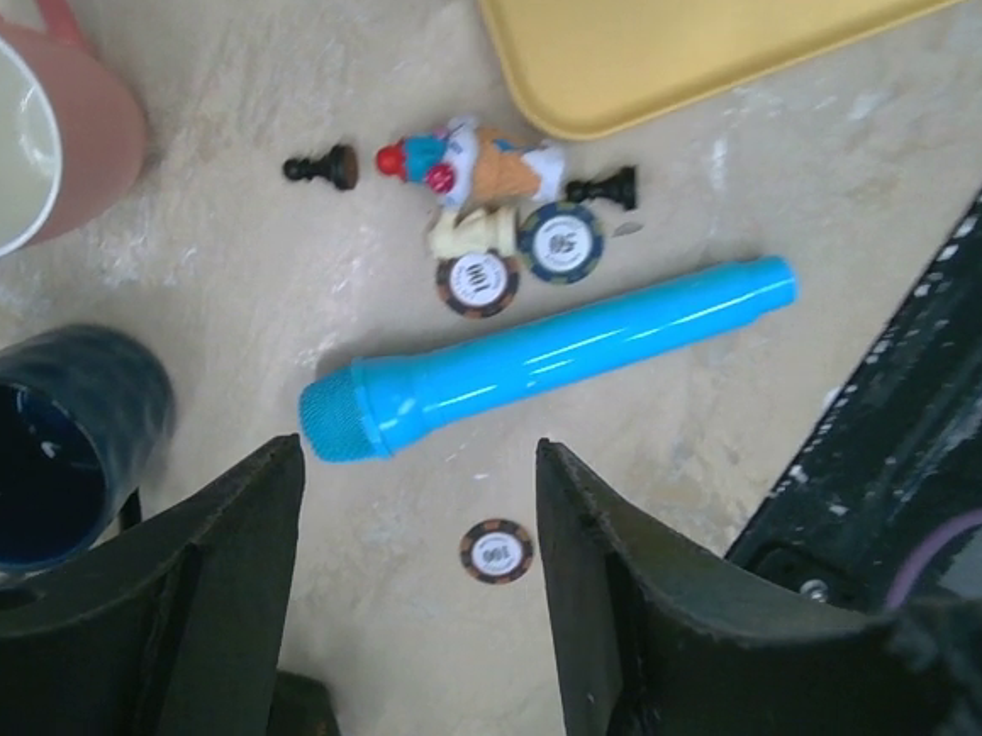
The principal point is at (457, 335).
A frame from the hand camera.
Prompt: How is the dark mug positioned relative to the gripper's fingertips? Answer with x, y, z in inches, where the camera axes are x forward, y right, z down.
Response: (8.4, -8.1, 1.1)

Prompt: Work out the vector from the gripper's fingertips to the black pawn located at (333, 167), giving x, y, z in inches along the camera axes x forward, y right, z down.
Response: (6.8, -1.8, -3.9)

